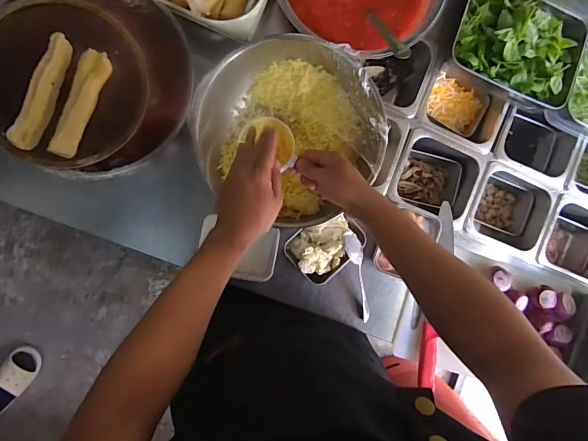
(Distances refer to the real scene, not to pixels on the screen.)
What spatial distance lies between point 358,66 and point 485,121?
358 mm

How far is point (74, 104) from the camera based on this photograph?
530 millimetres

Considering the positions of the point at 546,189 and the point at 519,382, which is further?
the point at 546,189

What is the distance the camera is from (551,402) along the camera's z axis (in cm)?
30.6

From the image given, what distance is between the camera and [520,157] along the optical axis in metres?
0.881

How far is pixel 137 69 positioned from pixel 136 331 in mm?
382

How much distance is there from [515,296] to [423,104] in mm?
424

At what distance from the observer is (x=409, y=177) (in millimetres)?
825

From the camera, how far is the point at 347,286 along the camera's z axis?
2.373ft

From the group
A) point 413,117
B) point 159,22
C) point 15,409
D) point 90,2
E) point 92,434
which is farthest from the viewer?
point 15,409

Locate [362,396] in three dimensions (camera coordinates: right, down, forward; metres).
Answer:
(0.058, 0.147, 0.315)

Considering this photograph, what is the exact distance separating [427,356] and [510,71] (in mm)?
571

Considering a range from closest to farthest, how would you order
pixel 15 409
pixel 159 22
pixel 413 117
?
pixel 159 22
pixel 413 117
pixel 15 409

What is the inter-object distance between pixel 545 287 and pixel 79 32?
93.9cm

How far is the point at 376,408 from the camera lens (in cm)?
30.0

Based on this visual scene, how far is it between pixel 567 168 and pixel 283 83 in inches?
24.37

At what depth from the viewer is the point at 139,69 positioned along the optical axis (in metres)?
0.553

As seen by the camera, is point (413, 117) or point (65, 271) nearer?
point (413, 117)

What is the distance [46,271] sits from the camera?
1397 mm

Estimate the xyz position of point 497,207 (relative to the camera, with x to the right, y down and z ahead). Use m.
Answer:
(0.474, -0.031, 0.864)

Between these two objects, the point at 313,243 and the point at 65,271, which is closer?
the point at 313,243

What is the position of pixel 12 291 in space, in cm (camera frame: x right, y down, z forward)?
(-106.1, 26.6, 140.4)

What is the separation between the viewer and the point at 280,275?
2.383 ft
